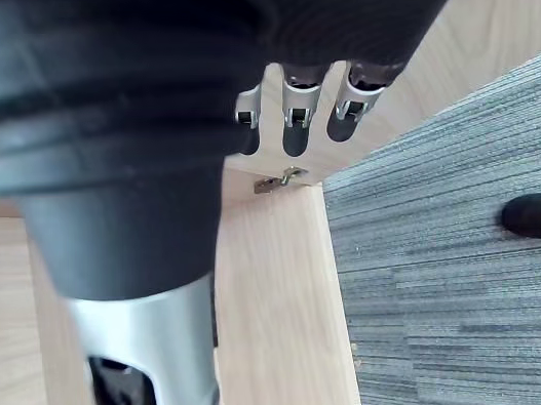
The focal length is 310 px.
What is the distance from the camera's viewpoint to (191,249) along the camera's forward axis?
0.063 meters

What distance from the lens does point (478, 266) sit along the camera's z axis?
0.534 m

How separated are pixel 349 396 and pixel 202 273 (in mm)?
673

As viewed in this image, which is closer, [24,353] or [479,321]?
[24,353]

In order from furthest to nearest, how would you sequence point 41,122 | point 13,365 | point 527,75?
point 527,75 > point 13,365 > point 41,122

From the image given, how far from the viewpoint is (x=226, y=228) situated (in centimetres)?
76.4

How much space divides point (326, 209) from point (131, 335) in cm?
65.4

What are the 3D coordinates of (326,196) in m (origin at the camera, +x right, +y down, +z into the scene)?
(0.123, -0.013, 0.697)

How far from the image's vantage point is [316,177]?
2.081ft

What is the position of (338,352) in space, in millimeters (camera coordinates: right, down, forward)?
(133, 295, 599)

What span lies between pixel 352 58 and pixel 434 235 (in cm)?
56.4

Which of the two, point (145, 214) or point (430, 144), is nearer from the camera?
point (145, 214)

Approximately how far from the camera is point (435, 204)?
0.577 m

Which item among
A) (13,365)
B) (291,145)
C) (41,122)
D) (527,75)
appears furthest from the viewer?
(527,75)

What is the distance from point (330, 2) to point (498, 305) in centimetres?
60.5

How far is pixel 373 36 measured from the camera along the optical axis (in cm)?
8.3

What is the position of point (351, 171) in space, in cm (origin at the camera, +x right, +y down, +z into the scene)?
(16.8, -6.4, 66.9)

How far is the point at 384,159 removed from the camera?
0.631 meters

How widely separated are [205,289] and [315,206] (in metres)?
0.607

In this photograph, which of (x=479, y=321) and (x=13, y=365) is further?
(x=479, y=321)

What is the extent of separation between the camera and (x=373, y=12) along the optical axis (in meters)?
0.075

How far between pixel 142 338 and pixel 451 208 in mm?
608

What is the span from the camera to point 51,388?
44.8 centimetres
